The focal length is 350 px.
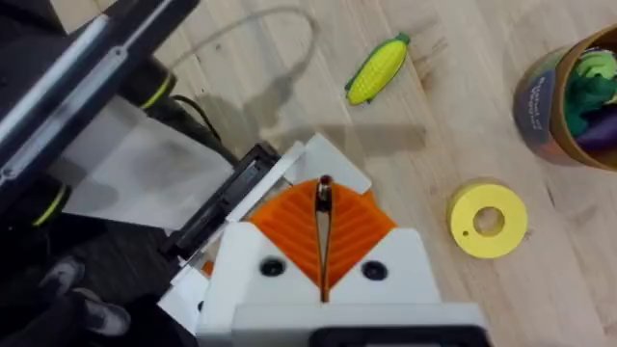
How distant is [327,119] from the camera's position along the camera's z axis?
16.54 inches

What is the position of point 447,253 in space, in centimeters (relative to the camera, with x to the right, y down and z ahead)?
(16.7, 10.5, 43.3)

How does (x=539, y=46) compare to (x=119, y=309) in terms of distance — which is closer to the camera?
(x=539, y=46)

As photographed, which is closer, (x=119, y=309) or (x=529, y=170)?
(x=529, y=170)

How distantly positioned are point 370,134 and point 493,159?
148 mm

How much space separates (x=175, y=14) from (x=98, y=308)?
3.948ft

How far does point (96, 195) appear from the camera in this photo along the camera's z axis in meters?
0.167

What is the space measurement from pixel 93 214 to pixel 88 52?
0.087 metres

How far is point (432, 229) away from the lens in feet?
1.412

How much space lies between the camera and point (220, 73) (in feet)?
1.375

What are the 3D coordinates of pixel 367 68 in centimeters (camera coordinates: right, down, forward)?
(6.1, -10.9, 38.5)

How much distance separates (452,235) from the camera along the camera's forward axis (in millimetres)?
422

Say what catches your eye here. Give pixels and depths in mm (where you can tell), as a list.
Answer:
- flat yellow tape ring (487, 221)
- thin dark screw (324, 193)
- yellow vegetable (379, 66): 381 mm
- bucket (569, 96)

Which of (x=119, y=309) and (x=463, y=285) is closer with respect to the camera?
(x=463, y=285)

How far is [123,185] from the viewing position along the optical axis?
0.578 feet

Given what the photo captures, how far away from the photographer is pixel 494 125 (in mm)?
414

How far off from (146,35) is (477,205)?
39.2 centimetres

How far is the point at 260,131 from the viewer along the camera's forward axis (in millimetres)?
425
